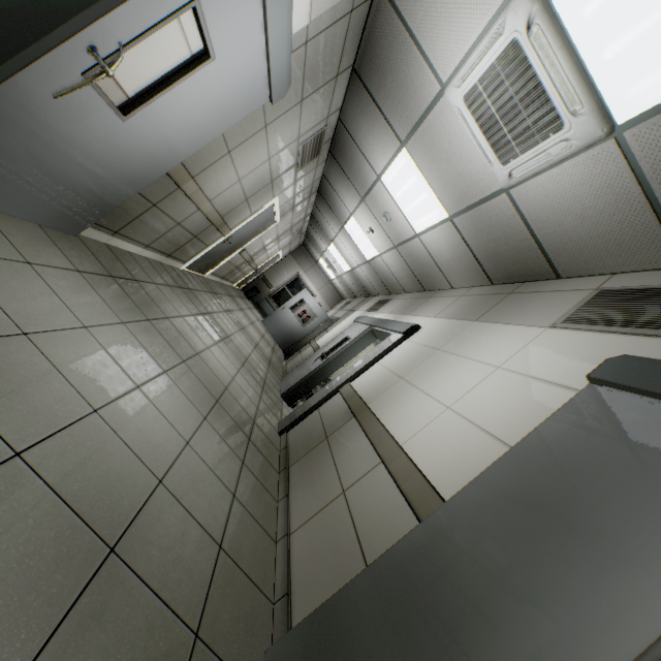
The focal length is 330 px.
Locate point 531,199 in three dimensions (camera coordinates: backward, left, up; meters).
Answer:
(-2.79, -1.70, 1.10)

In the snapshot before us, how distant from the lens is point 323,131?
4.76m

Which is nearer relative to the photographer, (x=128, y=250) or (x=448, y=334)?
(x=448, y=334)

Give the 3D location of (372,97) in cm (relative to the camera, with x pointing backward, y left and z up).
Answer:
(-374, -47, 263)

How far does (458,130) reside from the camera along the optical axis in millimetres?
2980

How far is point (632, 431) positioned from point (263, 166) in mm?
4616

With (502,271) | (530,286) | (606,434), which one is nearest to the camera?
(606,434)

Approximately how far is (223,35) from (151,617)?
3040 millimetres

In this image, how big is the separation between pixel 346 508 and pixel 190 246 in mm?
4661

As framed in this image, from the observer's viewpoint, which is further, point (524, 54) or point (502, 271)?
point (502, 271)

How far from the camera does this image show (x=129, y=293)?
312 cm

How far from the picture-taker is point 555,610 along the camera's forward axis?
1045 mm

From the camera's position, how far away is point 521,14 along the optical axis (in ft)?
6.38

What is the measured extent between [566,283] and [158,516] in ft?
11.5

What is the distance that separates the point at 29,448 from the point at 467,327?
3489mm

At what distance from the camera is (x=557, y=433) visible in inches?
62.9

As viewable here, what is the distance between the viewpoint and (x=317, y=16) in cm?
261

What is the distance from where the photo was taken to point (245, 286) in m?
14.3

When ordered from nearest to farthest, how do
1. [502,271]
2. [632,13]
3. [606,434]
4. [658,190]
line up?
1. [606,434]
2. [632,13]
3. [658,190]
4. [502,271]

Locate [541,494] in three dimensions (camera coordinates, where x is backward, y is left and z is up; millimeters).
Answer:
(-1392, -889, -689)

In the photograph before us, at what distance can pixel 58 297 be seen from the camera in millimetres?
2076

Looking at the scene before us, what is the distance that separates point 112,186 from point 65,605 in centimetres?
273
